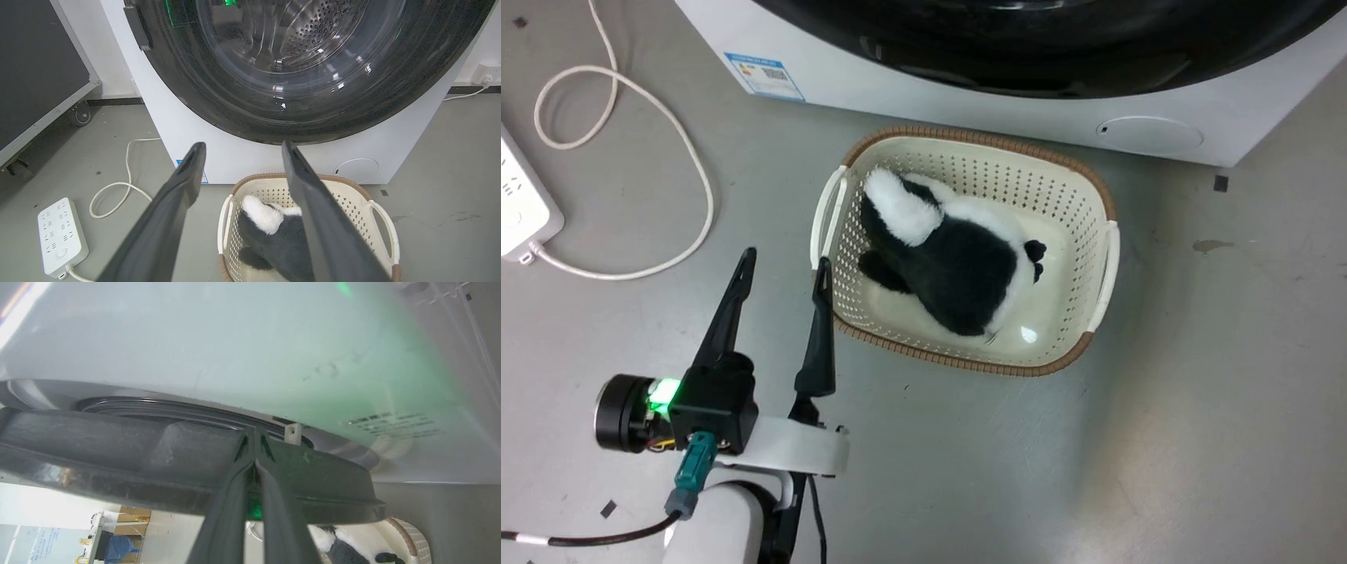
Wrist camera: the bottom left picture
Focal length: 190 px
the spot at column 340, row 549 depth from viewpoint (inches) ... 16.4
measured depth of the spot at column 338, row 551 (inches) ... 16.5
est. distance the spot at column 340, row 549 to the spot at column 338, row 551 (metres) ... 0.008
